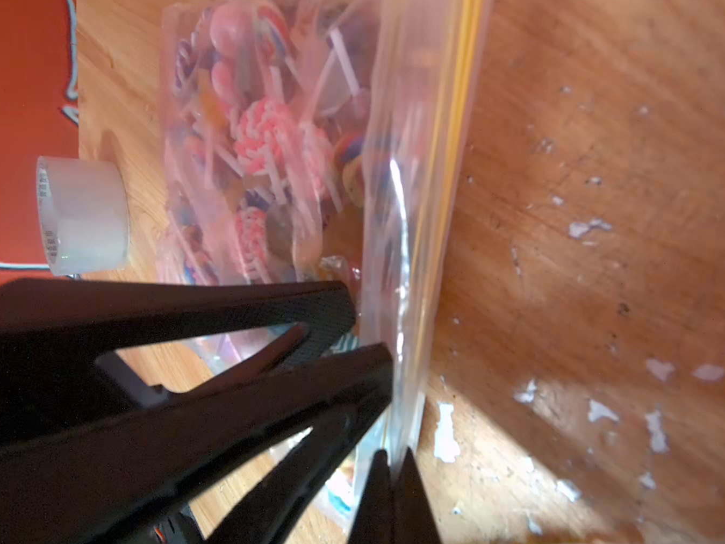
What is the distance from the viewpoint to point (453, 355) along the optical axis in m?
0.113

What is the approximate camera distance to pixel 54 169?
1.011 feet

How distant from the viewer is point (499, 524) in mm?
108

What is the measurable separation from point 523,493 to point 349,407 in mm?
58

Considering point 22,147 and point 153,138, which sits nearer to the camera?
point 153,138

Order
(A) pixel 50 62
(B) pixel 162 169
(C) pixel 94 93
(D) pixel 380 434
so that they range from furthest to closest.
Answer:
(A) pixel 50 62
(C) pixel 94 93
(B) pixel 162 169
(D) pixel 380 434

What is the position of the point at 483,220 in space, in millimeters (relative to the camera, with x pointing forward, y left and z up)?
(100, -35, 14)

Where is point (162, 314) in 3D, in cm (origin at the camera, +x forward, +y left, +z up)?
(10.0, 5.2, -1.0)

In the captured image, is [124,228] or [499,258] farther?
[124,228]

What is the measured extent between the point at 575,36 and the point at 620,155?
28 mm

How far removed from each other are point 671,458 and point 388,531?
0.212 feet

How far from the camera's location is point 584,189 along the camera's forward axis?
0.081 m

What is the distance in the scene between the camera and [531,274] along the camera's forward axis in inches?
3.64

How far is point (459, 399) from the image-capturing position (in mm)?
113

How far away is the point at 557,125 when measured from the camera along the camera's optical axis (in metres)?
0.084

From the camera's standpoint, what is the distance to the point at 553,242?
8.8cm

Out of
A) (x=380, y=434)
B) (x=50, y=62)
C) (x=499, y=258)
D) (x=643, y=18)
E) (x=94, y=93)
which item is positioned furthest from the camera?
(x=50, y=62)

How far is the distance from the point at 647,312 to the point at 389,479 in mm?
67

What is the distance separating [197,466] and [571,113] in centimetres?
10.6

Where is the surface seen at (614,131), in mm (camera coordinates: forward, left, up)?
(76, -57, 29)

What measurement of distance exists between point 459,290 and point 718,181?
63mm

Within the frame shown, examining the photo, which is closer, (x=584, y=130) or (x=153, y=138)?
(x=584, y=130)

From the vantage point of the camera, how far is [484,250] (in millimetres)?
101
